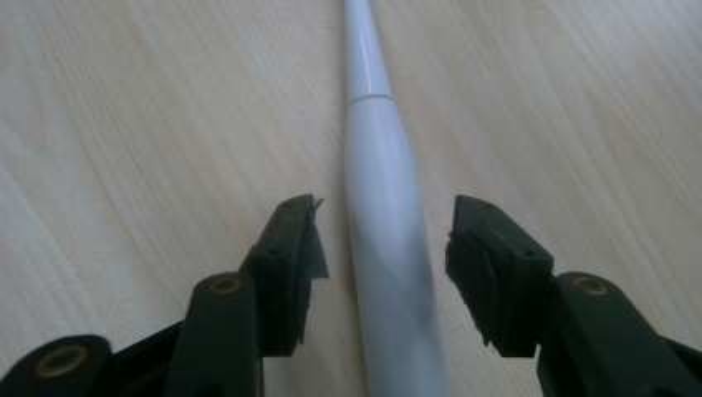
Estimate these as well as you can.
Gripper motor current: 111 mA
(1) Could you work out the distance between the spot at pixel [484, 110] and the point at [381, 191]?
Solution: Approx. 0.065 m
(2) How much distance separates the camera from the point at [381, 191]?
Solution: Approx. 0.117 m
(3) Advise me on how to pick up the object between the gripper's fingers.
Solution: Close the fingers gently on both sides of its smooth, rounded body so that it doesn't slip or roll.
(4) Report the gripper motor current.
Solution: The gripper motor current is 111 mA.
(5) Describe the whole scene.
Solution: A long, smooth white object with a tapered end lies on a light wood-grain surface. Two black gripper fingers reach in from the bottom of the view, one on either side of it.
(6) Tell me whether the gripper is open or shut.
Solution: The gripper is open, with a gap between its two fingers.
